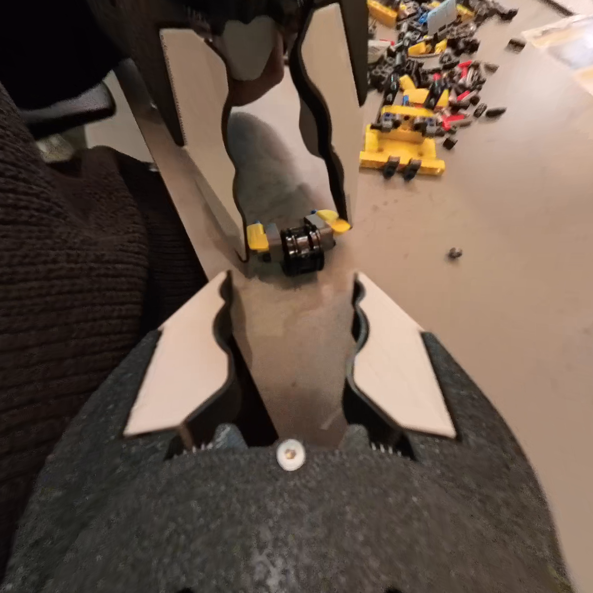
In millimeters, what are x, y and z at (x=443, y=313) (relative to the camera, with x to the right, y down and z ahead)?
(95, 11, 161)

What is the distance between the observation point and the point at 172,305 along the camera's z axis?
153 mm

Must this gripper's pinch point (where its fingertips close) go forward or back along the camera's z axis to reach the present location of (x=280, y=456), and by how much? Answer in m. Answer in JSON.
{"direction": "back", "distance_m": 0.100}

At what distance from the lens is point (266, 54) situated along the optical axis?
135 mm

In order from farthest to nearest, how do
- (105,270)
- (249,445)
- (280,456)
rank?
(249,445)
(105,270)
(280,456)

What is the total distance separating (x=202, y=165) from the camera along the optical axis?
12.1 cm

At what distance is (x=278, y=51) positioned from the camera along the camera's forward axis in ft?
0.483

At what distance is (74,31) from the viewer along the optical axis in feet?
0.619

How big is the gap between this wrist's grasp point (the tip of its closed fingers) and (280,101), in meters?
0.177

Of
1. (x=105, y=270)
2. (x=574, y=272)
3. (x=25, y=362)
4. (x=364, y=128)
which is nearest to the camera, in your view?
(x=25, y=362)

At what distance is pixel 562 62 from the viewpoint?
10.06 inches

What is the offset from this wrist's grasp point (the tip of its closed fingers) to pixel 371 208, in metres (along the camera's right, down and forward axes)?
(0.057, -0.052, 0.036)

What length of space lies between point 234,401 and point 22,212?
4.14 inches

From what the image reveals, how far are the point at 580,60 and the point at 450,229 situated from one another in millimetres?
274

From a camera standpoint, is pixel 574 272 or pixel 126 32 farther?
pixel 574 272

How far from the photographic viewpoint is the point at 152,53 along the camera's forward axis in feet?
0.330

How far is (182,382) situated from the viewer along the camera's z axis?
0.071m

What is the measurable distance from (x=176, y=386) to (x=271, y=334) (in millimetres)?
85

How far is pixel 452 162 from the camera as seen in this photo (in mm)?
206

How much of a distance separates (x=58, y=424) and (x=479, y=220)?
25.9 cm

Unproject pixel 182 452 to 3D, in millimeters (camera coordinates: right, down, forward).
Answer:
(-28, 38, 61)

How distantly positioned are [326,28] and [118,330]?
0.165 meters

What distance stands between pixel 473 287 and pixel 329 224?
0.107m

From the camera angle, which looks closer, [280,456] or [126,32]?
[280,456]

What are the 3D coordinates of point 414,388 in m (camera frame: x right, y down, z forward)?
(0.033, 0.026, 0.070)

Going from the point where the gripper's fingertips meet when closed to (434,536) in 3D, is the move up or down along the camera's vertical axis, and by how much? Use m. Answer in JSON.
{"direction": "down", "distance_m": 0.054}

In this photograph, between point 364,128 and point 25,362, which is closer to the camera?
point 25,362
